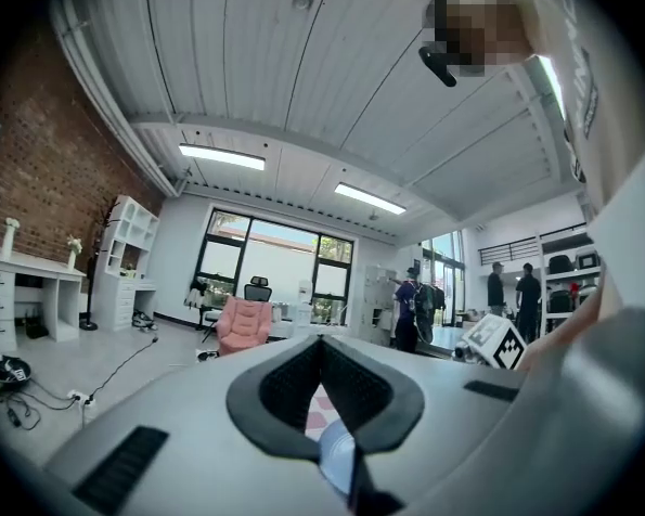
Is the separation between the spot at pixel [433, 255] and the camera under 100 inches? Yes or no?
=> No
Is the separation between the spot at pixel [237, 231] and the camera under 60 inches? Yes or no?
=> No
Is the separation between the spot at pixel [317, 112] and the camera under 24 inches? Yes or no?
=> No
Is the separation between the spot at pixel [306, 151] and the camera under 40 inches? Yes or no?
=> No
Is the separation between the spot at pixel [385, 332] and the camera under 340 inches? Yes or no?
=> Yes
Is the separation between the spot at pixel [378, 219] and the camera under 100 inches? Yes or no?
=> No
